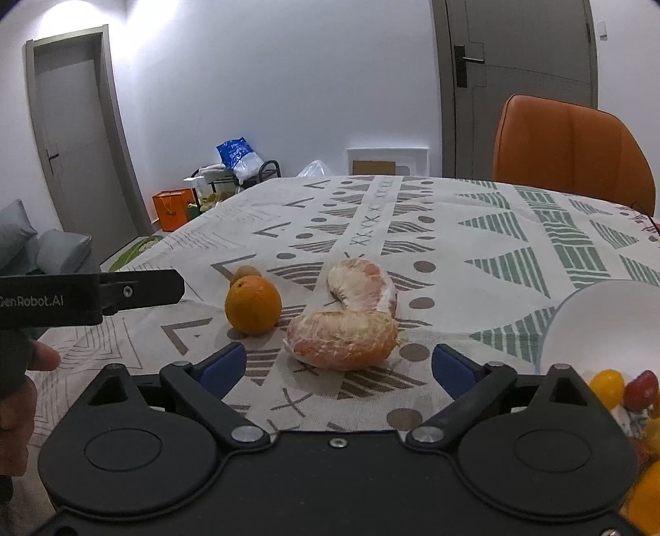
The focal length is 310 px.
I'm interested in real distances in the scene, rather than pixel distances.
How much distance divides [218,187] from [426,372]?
203.9 cm

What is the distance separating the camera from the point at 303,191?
455 mm

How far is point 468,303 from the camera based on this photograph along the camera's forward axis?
0.207m

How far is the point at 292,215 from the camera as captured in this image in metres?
0.376

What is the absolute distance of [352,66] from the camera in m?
1.370

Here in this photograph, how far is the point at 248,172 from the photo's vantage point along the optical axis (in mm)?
1713

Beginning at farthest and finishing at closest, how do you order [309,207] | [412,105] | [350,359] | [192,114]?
1. [192,114]
2. [412,105]
3. [309,207]
4. [350,359]

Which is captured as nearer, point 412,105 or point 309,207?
point 309,207

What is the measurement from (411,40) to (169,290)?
1638 millimetres

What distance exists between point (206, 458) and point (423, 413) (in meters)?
0.125

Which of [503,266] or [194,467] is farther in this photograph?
[503,266]

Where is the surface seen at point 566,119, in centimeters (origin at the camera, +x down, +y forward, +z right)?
(-36.5, 51.6, 54.3)

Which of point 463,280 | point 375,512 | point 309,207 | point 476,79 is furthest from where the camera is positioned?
point 476,79

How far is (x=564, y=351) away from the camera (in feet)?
0.405

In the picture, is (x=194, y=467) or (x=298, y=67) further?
(x=298, y=67)

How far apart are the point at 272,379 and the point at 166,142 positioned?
8.272 feet

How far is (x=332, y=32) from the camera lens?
1.282m

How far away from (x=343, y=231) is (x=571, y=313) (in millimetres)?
233

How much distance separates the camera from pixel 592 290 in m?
0.144

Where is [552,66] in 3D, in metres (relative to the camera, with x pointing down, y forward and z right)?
(-1.021, 0.983, 1.058)

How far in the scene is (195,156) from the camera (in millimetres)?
1998

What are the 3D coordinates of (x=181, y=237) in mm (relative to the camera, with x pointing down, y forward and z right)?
(-45, 367, -208)

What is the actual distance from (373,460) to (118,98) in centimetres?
282.3
